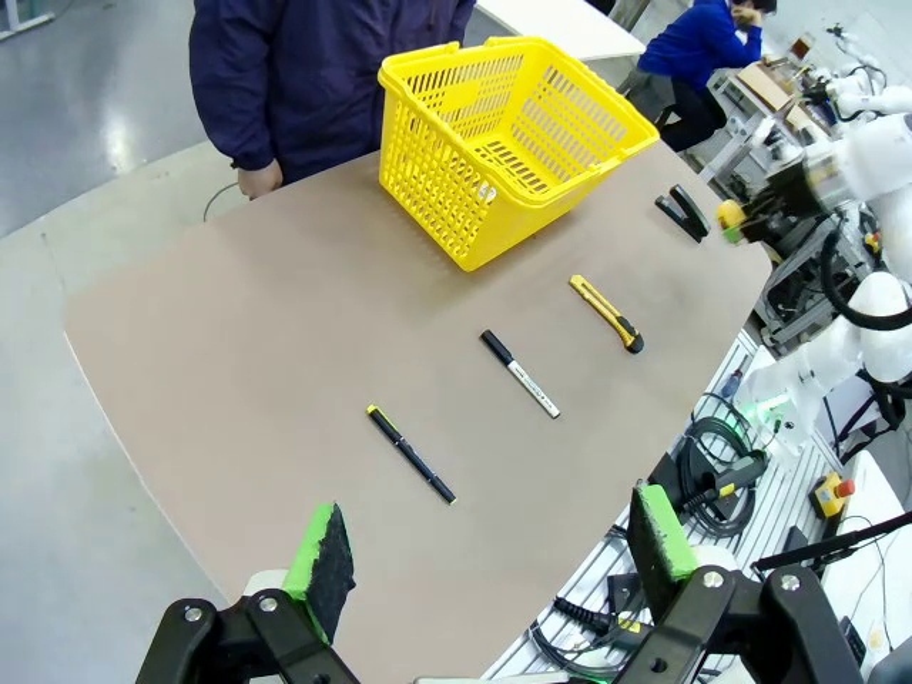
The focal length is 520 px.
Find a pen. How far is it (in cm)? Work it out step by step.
Location: (411, 455)
Opposite edges: (368, 406), (451, 502)
Span in pixels = √((451 − 368)² + (502 − 406)²) = 127 px
Physical span ≈ 13.3 cm
Depth = focal length × physical span / span in pixels = 520 × 13.3 / 127 = 54.5 cm
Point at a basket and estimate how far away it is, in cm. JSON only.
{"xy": [513, 130], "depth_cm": 81.7}
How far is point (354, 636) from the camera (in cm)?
42.9
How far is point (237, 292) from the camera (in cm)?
54.9
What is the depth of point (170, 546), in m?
1.118
